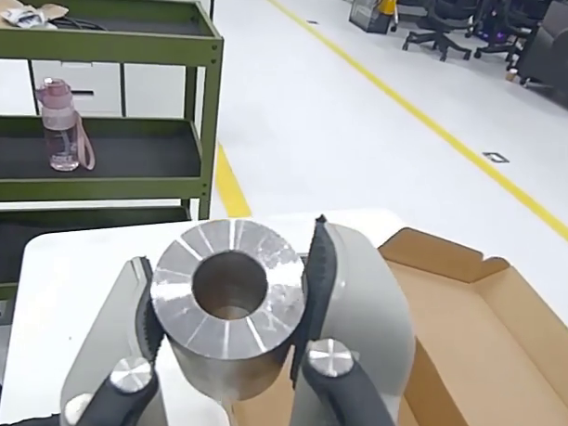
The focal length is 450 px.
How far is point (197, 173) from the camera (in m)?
1.14
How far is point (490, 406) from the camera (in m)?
0.43
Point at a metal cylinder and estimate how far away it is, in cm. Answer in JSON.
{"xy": [230, 348], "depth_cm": 10.1}
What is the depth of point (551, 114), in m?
2.92
